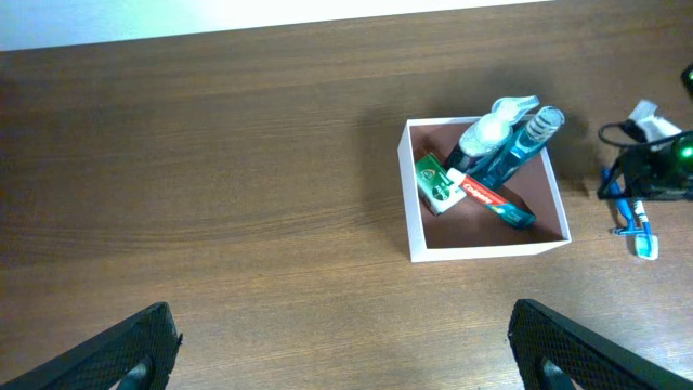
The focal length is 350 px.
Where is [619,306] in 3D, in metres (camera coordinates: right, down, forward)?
(0.398, 0.162, 0.510)

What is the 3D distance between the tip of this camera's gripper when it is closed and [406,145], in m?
0.436

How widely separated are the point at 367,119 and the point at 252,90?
8.46 inches

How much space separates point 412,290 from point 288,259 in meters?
0.190

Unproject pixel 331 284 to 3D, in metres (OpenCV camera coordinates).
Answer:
(-0.025, 0.131, 0.520)

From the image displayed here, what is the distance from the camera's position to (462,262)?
20.91 inches

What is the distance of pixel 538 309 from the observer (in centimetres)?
8.4

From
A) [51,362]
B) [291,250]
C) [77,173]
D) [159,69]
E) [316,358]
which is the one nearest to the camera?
[51,362]

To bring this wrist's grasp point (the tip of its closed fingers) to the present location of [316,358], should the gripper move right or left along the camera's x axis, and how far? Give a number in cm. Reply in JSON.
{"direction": "left", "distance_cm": 4.3}

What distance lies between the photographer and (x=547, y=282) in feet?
1.713

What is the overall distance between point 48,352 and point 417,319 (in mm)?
520

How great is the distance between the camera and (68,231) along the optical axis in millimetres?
545

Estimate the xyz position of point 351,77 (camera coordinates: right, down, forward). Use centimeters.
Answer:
(0.5, -21.7, 64.5)

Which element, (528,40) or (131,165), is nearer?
(131,165)

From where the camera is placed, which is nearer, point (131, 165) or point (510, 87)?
point (131, 165)

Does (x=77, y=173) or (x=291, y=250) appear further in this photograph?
(x=77, y=173)

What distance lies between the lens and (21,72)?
0.647 m

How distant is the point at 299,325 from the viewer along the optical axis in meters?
0.500

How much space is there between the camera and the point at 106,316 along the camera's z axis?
502 millimetres

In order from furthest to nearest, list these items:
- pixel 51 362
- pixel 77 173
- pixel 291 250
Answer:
pixel 77 173, pixel 291 250, pixel 51 362

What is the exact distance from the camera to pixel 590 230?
0.549m

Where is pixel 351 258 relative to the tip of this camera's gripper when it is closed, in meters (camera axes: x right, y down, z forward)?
(0.005, 0.061, 0.438)

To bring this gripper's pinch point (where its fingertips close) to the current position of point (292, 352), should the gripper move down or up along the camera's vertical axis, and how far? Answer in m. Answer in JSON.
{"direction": "down", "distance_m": 0.185}

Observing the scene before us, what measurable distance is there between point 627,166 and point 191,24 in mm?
764

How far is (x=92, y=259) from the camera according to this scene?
0.530 meters

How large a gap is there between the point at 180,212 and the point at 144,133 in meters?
0.166

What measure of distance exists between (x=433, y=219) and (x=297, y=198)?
0.218m
